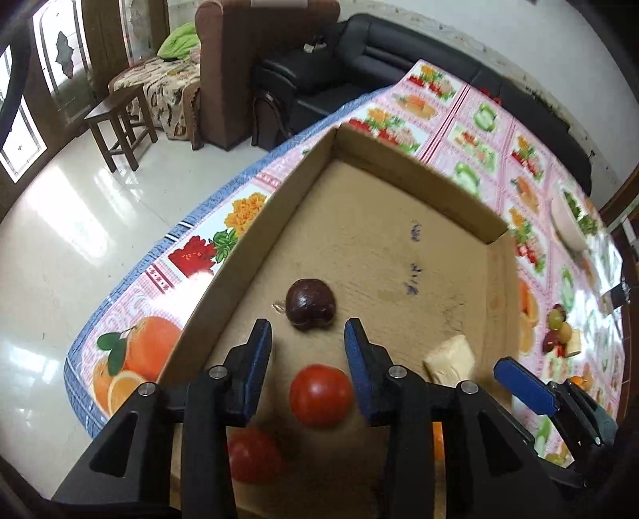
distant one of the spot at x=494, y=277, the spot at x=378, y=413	spot at x=494, y=277
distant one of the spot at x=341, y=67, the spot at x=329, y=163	spot at x=341, y=67
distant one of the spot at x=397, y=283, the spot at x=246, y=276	spot at x=397, y=283
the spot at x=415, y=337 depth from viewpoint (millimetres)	156
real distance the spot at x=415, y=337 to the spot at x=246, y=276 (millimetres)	122
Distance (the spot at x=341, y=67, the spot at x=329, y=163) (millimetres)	1340
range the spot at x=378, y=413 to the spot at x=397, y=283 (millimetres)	121
